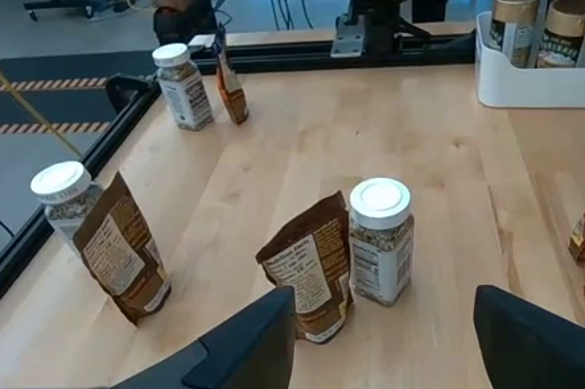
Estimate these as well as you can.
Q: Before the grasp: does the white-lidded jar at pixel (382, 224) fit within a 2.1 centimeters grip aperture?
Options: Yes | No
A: No
